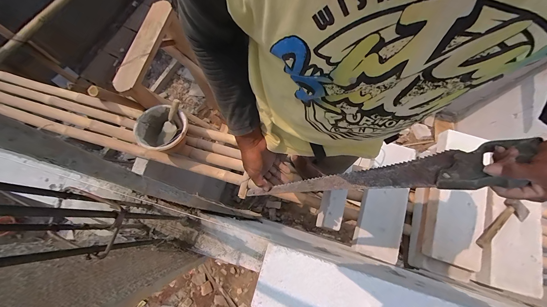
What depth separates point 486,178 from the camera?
0.358 metres

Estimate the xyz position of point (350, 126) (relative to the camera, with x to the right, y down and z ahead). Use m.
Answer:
(0.102, -0.036, 0.308)

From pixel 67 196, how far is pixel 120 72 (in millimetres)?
1063

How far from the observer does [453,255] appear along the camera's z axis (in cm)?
100.4

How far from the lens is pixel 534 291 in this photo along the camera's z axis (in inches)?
37.91

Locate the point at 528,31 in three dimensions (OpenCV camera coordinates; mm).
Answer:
(169, -81, 153)

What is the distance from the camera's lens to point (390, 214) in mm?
1179

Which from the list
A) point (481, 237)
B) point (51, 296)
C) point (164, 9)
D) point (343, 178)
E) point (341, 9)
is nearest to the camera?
point (341, 9)

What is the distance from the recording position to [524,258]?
1.007 metres

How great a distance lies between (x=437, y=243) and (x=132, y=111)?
182.6 cm

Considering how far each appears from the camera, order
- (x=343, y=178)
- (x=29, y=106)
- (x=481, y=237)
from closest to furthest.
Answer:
(x=343, y=178), (x=481, y=237), (x=29, y=106)

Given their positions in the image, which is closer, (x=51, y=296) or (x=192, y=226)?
(x=51, y=296)

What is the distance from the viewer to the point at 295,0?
15.7 cm

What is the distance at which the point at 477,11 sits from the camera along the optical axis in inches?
5.80

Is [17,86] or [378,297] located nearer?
[378,297]

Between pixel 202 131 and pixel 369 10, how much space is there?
1432 mm

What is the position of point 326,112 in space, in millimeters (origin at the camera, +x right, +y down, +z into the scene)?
(69, -54, 302)

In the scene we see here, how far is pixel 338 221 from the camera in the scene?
1.046m

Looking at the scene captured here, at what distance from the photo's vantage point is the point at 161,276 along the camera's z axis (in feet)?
1.091

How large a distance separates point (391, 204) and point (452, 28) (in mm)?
1193

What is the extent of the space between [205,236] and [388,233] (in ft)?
3.325

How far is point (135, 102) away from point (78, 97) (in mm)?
489

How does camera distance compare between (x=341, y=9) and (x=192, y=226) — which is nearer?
(x=341, y=9)
